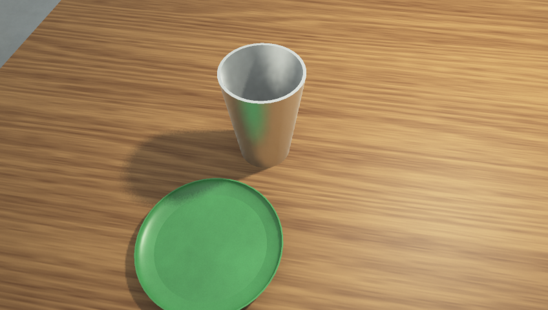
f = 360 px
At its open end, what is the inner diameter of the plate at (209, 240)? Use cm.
14 cm
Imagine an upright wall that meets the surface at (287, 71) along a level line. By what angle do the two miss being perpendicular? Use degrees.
84°
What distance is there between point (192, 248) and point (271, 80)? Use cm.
19 cm
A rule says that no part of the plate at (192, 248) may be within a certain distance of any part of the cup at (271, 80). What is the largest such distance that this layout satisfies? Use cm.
3 cm
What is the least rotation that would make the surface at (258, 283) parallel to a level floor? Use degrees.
23°
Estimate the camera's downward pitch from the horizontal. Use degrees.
54°
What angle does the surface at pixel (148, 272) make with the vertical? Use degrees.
67°
